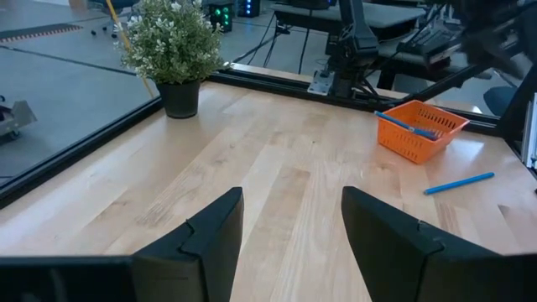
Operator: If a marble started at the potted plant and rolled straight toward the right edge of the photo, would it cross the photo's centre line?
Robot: yes
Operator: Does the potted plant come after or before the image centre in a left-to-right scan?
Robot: before
